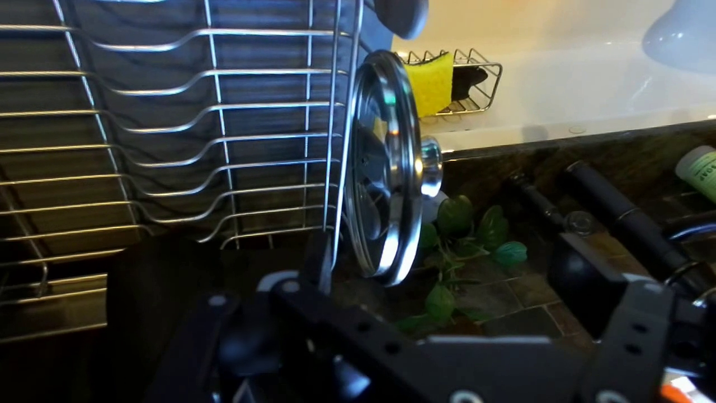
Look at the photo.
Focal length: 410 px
What's the distance between the spot at pixel 476,322 and the spot at pixel 373,334? Use metres. Tell me briefly.
The distance is about 0.450 m.
What's the distance between the spot at pixel 422,365 and the spot at pixel 464,383? Use metres. Tell me briefly.
The distance is about 0.008 m.
What's the distance between the spot at pixel 27,226 and the spot at pixel 14,108? Use metres. Tell me briefly.
The distance is about 0.118 m.
